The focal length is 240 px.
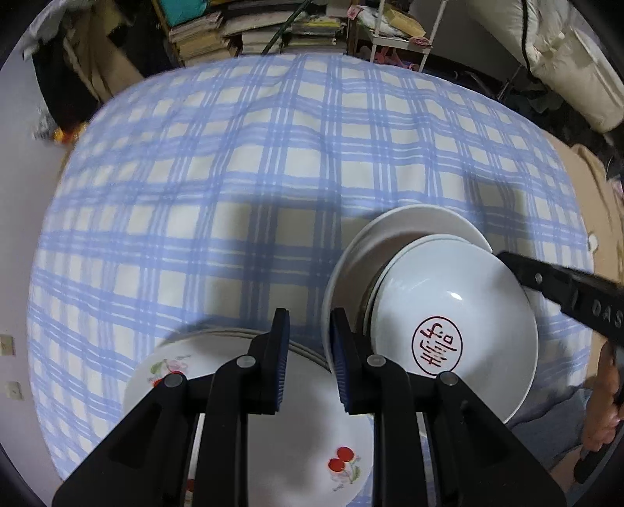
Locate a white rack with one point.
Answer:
(401,43)

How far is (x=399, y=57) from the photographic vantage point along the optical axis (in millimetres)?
777

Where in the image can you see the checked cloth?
(233, 194)

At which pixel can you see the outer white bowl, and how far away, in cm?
[410, 222], 14.4 cm

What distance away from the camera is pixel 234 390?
0.06m

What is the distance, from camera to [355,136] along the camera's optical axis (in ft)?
0.69

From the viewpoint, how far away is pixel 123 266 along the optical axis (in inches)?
6.82

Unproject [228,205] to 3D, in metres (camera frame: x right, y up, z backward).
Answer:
(-0.064, 0.038, -0.182)

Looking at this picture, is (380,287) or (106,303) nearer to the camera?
(380,287)

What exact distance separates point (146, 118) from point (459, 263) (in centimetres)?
37.5

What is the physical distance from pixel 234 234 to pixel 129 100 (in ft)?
1.13

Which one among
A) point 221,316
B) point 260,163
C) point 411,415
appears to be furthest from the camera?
point 260,163

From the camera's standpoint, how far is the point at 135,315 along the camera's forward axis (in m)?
0.17

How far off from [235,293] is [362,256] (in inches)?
3.75

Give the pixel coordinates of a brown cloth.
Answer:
(585,175)

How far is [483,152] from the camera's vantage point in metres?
0.21

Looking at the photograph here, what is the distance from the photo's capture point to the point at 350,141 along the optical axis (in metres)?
0.21

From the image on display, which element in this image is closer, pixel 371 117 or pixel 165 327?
pixel 165 327

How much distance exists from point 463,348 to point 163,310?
0.23 meters

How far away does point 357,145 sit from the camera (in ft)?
0.68

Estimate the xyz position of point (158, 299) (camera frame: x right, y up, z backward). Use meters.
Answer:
(-0.126, -0.038, -0.170)

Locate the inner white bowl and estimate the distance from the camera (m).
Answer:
(448,312), 0.138 m
